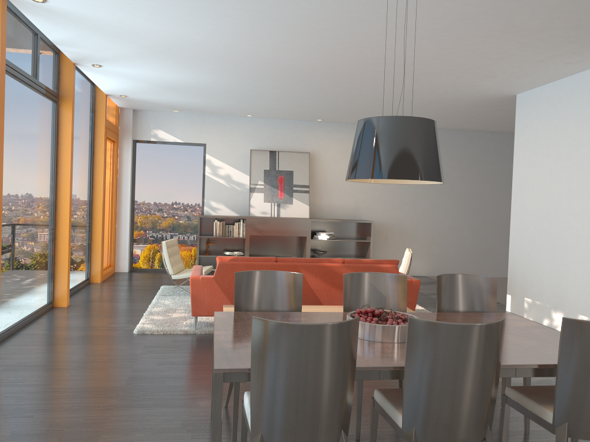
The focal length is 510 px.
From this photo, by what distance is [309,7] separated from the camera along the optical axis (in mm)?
4393

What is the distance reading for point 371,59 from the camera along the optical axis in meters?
5.89

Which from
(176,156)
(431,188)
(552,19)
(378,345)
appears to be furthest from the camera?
(431,188)

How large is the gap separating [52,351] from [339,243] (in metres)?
6.61

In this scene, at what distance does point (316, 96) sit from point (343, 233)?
3397 mm

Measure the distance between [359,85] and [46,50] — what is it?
402 cm

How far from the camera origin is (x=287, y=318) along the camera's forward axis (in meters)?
3.29

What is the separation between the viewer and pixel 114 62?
6442mm

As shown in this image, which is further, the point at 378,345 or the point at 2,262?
the point at 2,262

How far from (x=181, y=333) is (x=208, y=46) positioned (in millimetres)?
3153

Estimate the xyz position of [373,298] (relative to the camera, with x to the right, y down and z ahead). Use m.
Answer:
(0.57, 0.60, 3.75)

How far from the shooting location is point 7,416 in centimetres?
331

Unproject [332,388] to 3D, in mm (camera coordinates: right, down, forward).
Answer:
(160, 730, 2172)

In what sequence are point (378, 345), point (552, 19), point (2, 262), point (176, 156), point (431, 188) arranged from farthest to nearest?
point (431, 188), point (176, 156), point (2, 262), point (552, 19), point (378, 345)

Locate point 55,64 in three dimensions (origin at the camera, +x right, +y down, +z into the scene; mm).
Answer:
(-3016, -1917, 6421)

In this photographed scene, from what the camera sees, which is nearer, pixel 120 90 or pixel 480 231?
pixel 120 90

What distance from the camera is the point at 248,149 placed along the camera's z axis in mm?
10283

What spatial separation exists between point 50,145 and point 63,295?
6.31 feet

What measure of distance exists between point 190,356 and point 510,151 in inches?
354

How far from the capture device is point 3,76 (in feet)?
14.5

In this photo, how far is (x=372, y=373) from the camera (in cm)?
239

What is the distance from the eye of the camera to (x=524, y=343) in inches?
113
